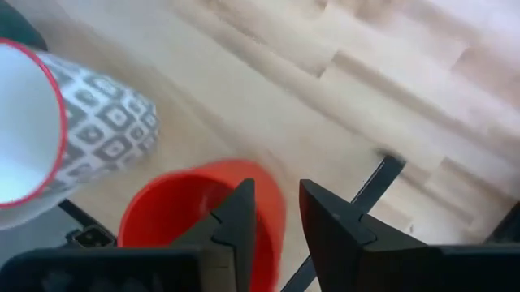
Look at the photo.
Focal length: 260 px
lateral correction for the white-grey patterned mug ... Left
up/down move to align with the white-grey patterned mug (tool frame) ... Up by 2.1 cm
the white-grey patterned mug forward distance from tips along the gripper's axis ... 3.4 cm
